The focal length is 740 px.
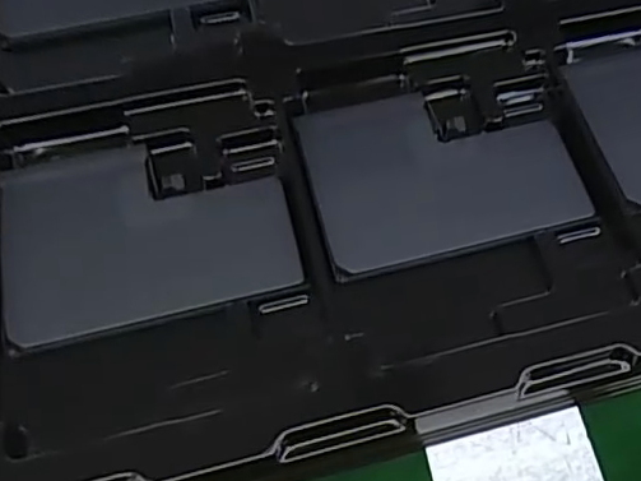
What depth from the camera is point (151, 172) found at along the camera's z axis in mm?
270

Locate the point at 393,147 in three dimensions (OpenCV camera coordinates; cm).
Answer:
(2.6, -3.3, 26.6)

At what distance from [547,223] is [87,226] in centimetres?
15.3

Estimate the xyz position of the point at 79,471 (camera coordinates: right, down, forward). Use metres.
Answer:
(-0.064, 0.063, 0.209)

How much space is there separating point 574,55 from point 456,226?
3.40 inches

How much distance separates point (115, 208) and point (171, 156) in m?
0.026

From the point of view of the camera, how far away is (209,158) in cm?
26.9

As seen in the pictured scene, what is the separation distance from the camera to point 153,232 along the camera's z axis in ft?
0.845

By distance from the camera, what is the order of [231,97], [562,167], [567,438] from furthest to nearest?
[231,97] → [562,167] → [567,438]

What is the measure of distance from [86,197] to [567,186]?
0.164 metres

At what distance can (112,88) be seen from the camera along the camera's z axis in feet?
0.949

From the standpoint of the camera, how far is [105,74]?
294 millimetres

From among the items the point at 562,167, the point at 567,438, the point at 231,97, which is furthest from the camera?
the point at 231,97

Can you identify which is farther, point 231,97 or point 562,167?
point 231,97

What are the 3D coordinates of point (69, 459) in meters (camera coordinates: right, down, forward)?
(-0.067, 0.060, 0.210)

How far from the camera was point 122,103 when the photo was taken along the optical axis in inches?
11.22

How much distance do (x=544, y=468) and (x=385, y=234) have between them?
9.2 cm

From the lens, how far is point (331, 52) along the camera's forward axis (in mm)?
287

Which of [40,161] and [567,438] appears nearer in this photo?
[567,438]

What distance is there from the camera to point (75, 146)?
277mm

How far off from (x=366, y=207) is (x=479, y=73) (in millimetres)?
71

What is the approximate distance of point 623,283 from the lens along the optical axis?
0.223 m

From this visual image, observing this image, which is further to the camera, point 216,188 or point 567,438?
point 216,188
